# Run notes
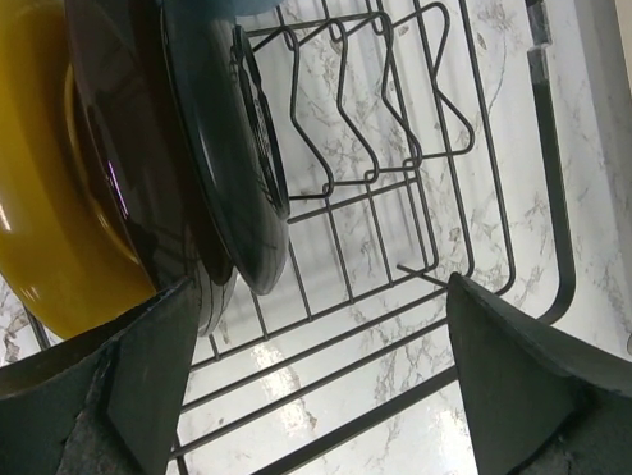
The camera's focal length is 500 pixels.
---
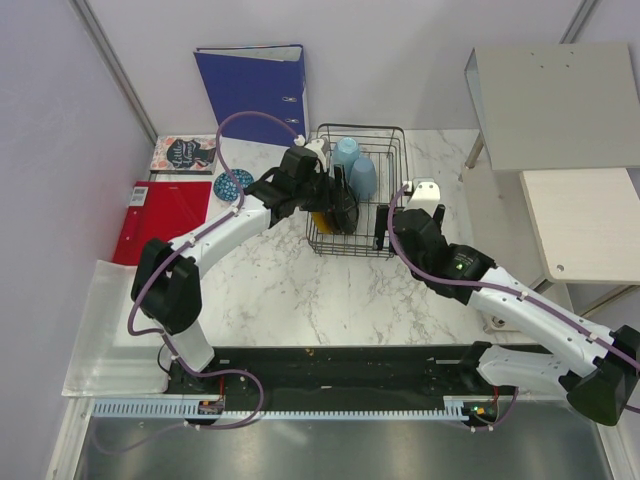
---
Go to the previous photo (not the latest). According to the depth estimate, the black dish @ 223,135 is 164 mm from the camera.
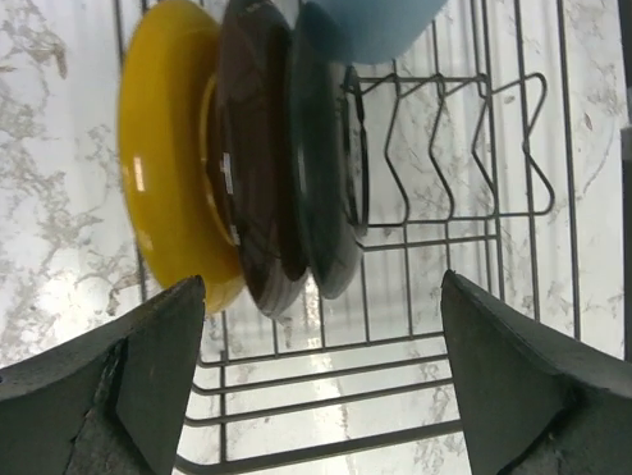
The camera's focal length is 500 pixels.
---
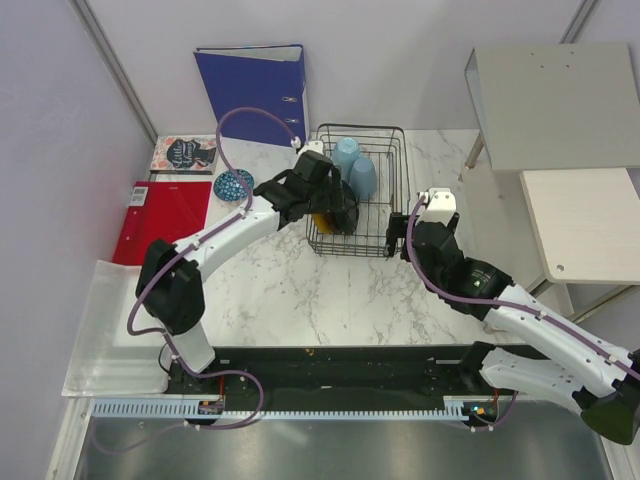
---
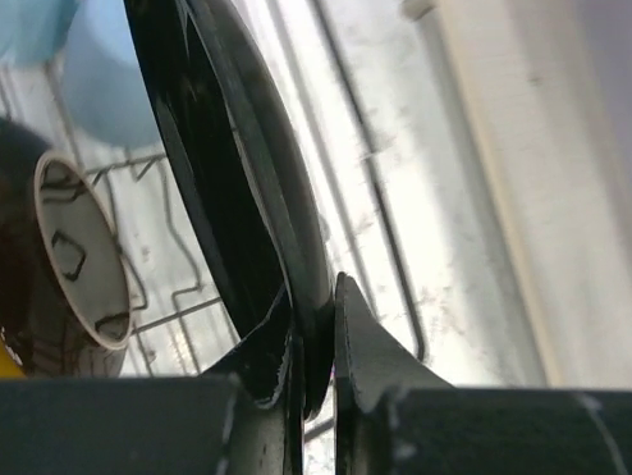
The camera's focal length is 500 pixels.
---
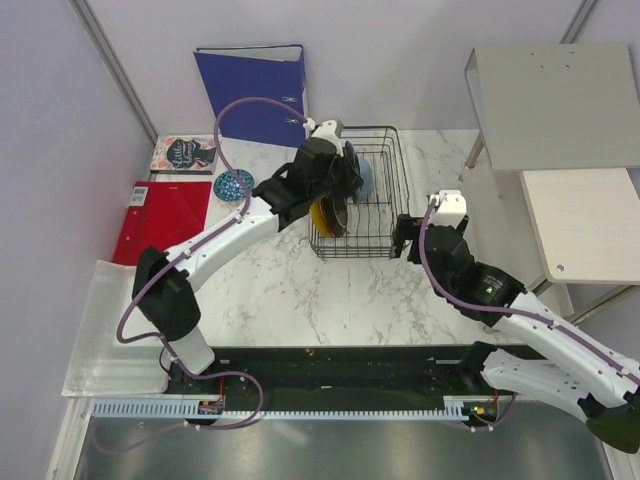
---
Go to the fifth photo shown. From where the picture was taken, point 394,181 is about 475 mm away.
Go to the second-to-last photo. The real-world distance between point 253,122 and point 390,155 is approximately 394 mm.
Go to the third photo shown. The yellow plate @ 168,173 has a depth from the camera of 186 mm.
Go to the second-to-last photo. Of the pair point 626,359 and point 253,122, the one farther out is point 626,359.
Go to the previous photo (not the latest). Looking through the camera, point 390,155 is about 477 mm away.
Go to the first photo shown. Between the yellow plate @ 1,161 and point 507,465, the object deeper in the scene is the yellow plate @ 1,161.
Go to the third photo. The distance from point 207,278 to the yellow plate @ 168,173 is 46 mm.
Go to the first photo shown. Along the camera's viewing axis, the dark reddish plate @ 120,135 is 143 mm out.
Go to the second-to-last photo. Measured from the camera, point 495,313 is 515 mm away.
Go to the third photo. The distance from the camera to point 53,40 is 295 mm.
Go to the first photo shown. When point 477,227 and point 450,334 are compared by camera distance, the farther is point 477,227.
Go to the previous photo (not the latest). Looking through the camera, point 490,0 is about 479 mm away.
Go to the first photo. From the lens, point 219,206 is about 166 mm away.
